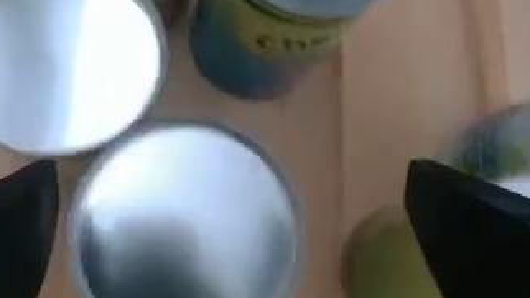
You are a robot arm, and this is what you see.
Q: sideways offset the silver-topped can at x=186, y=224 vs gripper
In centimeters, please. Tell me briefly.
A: About 1.2cm to the left.
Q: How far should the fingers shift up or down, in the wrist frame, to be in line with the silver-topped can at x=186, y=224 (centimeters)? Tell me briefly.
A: About 3.3cm down.
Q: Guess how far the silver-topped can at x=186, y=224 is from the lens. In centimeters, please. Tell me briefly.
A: 15.0cm, roughly.
